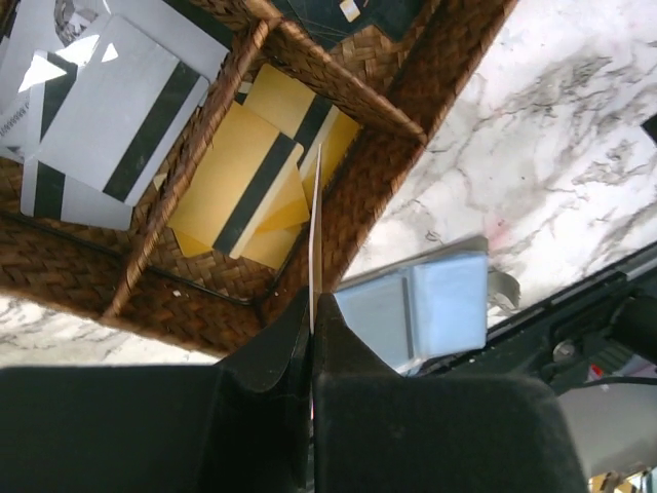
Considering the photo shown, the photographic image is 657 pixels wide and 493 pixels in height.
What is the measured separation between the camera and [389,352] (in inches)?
13.52

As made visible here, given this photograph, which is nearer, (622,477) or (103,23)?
(103,23)

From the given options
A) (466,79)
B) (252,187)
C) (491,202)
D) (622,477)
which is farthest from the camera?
(622,477)

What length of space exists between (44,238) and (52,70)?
0.087 metres

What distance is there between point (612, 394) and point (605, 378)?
5.1cm

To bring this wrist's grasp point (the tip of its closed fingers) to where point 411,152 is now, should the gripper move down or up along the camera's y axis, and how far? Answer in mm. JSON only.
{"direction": "up", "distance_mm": 70}

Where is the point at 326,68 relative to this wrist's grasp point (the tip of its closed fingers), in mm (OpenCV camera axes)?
(4, -102, 34)

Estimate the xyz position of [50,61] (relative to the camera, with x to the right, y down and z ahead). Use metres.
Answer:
(-0.139, -0.095, 0.198)

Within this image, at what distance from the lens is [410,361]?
357 mm

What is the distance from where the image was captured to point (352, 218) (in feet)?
0.753

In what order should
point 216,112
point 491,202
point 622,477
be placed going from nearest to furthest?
point 216,112 → point 491,202 → point 622,477

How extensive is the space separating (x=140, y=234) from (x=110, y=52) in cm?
9.5

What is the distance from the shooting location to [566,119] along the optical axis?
32.9 cm

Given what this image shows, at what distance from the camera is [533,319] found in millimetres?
414

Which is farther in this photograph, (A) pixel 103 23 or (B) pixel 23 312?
(B) pixel 23 312

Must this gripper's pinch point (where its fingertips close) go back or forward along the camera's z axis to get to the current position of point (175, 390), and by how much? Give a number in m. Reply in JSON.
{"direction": "back", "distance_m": 0.117}

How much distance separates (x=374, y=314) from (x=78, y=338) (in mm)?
209

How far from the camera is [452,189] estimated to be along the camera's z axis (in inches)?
12.47

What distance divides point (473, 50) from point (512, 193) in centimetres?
17.1

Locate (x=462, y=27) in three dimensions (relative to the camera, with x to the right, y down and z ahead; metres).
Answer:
(0.072, -0.123, 0.219)

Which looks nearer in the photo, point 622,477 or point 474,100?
point 474,100

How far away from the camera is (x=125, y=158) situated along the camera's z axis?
22.5 centimetres

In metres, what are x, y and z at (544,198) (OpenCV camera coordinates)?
(0.189, -0.047, 0.354)

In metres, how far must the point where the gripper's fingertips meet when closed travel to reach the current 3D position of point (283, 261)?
0.137

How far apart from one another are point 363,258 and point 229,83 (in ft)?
0.587

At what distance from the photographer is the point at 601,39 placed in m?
0.312

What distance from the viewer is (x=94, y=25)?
19.8 centimetres
